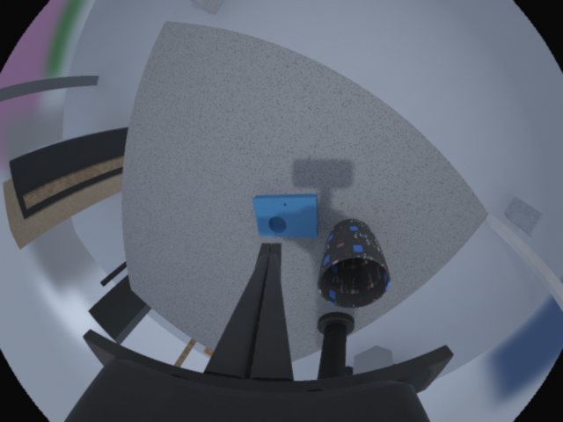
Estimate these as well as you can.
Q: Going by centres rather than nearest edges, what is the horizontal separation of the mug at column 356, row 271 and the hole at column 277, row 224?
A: ~12cm
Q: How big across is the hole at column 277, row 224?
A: ~3cm
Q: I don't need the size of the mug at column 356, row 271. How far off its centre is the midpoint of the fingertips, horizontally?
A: ~12cm
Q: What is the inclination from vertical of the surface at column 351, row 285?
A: ~3 degrees
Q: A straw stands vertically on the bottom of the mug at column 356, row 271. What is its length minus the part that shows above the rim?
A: ~10cm
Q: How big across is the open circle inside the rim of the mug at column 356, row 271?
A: ~9cm
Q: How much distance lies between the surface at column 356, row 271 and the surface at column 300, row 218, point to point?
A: ~13cm
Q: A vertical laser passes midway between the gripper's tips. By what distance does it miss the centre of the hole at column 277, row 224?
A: ~7cm
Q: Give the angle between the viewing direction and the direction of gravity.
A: ~28 degrees
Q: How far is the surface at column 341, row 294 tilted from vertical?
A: ~1 degree
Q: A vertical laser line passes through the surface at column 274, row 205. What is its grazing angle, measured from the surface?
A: ~90 degrees
